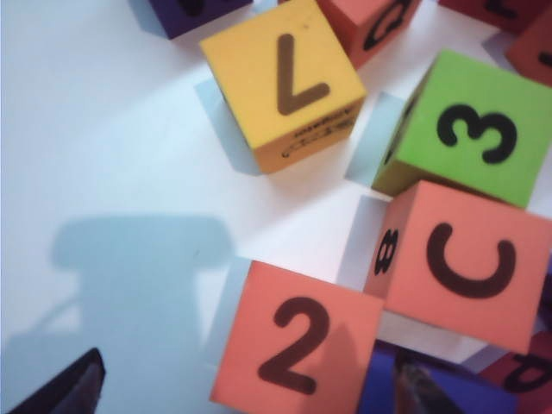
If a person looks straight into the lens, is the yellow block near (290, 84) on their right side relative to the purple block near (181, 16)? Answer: No.
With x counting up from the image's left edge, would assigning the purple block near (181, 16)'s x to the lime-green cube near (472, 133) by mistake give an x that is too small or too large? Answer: Too small.
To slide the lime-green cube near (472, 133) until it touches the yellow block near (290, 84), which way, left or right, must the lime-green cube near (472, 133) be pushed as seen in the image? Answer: Left.
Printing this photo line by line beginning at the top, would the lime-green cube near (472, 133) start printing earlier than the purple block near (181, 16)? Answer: No.
